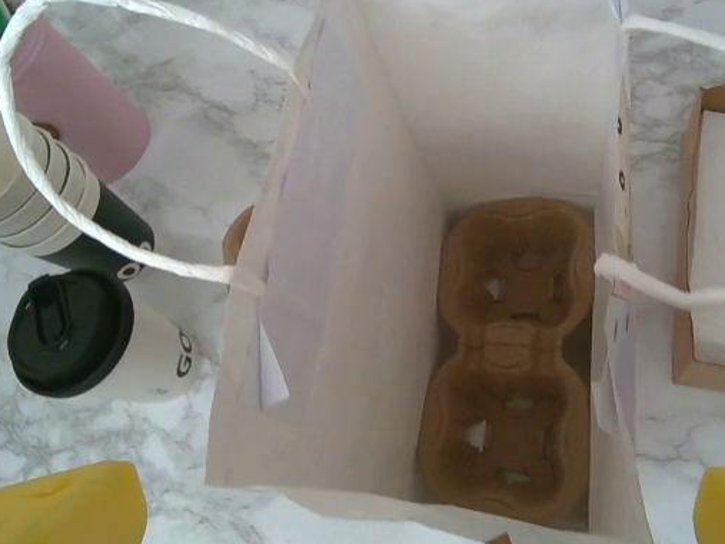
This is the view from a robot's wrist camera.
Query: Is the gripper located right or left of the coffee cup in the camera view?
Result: right
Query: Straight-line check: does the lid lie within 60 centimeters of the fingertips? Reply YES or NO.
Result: YES
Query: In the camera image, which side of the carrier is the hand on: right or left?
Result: left
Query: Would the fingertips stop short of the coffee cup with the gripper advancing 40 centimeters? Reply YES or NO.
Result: NO
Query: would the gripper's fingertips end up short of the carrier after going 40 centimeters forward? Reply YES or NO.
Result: NO
